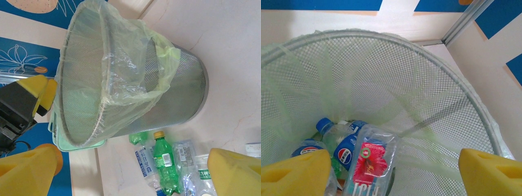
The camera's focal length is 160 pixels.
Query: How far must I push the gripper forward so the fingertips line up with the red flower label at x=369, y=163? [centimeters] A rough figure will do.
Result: 8 cm
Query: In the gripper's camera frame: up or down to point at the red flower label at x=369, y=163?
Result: down
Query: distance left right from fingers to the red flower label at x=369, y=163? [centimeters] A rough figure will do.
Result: left: 3 cm
